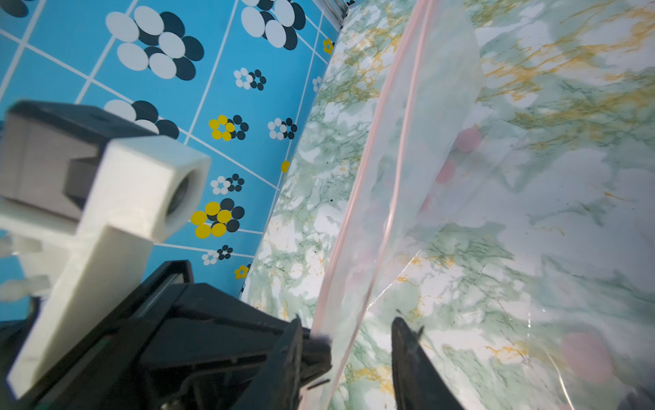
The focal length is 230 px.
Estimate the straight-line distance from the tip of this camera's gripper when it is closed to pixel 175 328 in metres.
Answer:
0.073

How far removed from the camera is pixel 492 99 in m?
0.254

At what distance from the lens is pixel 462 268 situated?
8.87 inches

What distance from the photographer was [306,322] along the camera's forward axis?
0.333 metres

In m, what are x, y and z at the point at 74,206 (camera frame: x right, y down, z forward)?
(-0.085, 0.002, 0.073)

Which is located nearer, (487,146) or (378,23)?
(487,146)

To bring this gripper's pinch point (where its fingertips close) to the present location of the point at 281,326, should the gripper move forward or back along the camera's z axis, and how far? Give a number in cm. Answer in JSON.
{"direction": "forward", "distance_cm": 2.3}

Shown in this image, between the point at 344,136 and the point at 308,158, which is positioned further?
the point at 308,158

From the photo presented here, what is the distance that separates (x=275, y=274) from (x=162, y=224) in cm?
35.3

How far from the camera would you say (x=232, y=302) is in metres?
0.122

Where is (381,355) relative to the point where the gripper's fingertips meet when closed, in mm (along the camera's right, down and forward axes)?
(44, 108, 155)

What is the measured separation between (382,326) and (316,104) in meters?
0.411

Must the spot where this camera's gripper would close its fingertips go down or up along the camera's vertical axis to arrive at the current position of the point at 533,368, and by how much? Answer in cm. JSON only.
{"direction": "down", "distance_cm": 6.9}

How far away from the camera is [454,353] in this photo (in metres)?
0.210

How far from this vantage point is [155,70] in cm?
36.6

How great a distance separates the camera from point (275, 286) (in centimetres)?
40.1

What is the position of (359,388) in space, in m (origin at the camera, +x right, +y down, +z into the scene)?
(0.021, 0.196, 0.255)

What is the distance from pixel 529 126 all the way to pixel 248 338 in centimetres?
28.5

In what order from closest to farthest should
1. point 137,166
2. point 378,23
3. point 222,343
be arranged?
point 137,166 < point 222,343 < point 378,23

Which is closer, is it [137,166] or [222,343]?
[137,166]

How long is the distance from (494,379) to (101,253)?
0.865 feet

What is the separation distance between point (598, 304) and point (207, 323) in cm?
25.4

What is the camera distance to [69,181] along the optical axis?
0.235 ft

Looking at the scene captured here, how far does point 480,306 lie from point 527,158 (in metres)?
0.137

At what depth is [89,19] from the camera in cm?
31.1

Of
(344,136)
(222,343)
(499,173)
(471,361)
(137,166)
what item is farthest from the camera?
(344,136)

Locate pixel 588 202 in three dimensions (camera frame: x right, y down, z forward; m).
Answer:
(0.197, 0.002, 0.181)
